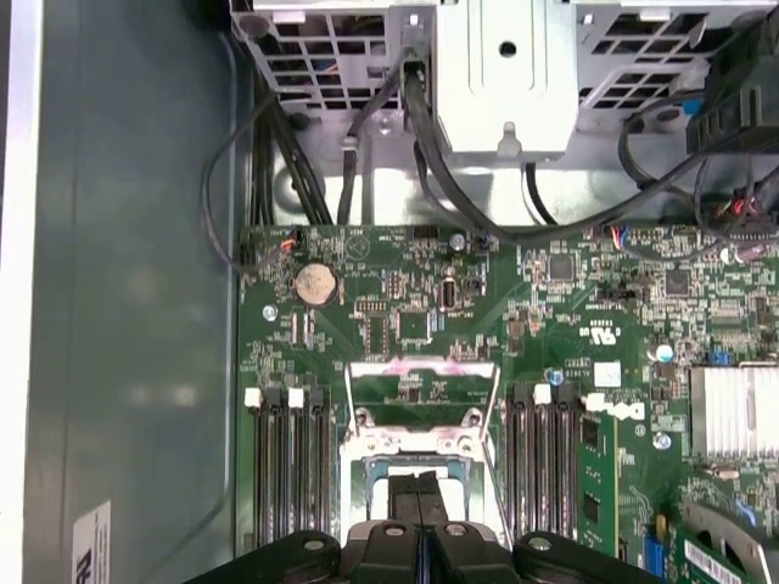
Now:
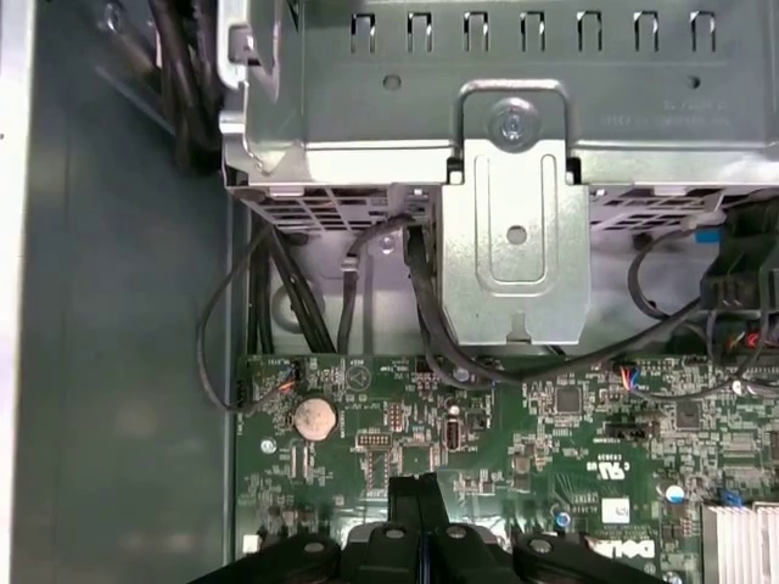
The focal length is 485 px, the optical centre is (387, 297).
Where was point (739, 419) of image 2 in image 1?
[726, 286]
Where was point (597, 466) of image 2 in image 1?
[589, 331]
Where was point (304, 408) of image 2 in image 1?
[305, 272]
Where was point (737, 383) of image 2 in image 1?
[724, 252]
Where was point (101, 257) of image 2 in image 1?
[114, 41]
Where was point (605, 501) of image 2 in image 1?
[597, 366]
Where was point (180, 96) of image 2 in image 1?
out of view
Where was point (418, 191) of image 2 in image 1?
[414, 19]
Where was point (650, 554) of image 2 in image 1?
[640, 416]
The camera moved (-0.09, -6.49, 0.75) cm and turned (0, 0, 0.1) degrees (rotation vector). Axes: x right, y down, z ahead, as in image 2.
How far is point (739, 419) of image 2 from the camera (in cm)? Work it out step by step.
In image 1: (726, 286)
Lens distortion: small
Corrected for the turn = (726, 286) rotated by (0, 0, -0.1) degrees = (726, 285)
Shift in y = 285 - 419 = -134 px
Pixels from centre = 285 - 297 = -12 px
Depth = (focal length * move down - pixels from centre * move ahead) / shift = (485 * (-6.49) - (-12) * 0.75) / (-134) = (-3147.65 - (-9)) / (-134) = -3138.65 / (-134) = 23.4 cm
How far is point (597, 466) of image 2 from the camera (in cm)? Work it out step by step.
In image 1: (589, 331)
Lens distortion: small
Corrected for the turn = (589, 331) rotated by (0, 0, -0.1) degrees = (589, 331)
Shift in y = 331 - 466 = -135 px
Pixels from centre = 331 - 297 = 34 px
Depth = (focal length * move down - pixels from centre * move ahead) / shift = (485 * (-6.49) - 34 * 0.75) / (-135) = (-3147.65 - 25.5) / (-135) = -3173.15 / (-135) = 23.5 cm
